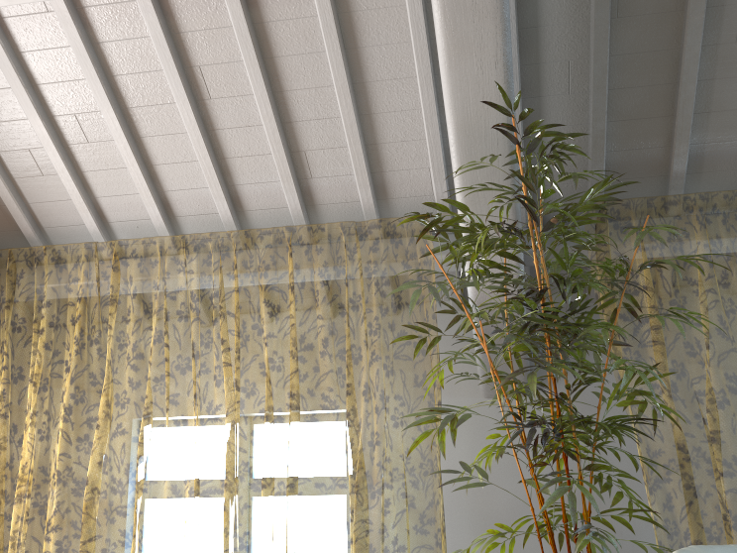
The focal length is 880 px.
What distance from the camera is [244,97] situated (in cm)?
464

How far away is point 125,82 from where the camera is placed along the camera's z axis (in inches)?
181

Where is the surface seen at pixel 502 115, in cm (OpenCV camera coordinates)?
(60, -72, 392)

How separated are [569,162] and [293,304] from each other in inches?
566

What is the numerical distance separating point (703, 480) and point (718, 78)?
6728 millimetres

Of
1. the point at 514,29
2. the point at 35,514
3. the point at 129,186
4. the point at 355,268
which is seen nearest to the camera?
the point at 514,29

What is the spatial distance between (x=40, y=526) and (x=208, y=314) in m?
4.19

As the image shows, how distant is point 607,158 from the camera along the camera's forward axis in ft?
15.7

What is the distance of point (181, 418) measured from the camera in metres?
13.4

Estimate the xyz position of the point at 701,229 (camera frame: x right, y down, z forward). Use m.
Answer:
(3.88, -0.55, 10.28)

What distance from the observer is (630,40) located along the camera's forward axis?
4259 millimetres

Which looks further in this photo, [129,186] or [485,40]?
[129,186]

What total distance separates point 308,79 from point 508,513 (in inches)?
111

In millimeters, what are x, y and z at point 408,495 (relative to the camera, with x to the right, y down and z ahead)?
(528, 2885, 11684)

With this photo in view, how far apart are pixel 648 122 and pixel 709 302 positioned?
6318mm

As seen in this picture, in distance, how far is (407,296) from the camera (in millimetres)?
12445

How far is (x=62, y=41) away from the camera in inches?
175

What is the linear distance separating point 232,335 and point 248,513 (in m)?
2.58

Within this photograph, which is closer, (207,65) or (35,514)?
(207,65)

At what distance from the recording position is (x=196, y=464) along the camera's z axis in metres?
18.8

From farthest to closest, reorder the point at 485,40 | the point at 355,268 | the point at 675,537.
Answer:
the point at 355,268, the point at 675,537, the point at 485,40

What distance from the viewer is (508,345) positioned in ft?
11.6

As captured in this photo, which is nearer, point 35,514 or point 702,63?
point 702,63
